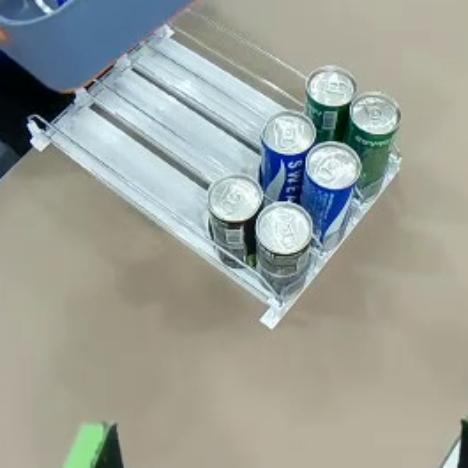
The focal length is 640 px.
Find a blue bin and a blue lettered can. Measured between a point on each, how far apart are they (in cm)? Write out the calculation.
Blue bin: at (45, 43), depth ≈ 53.5 cm
Blue lettered can: at (331, 165), depth ≈ 58.4 cm
Gap in the image plane ≈ 28.4 cm
Depth gap = 58.4 - 53.5 = 4.9 cm
Total distance = √(gap in the image plane² + depth gap²) = √(28.4² + 4.9²) = 28.8 cm
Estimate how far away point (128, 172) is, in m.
0.73
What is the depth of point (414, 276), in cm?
69.5
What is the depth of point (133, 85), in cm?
78.3
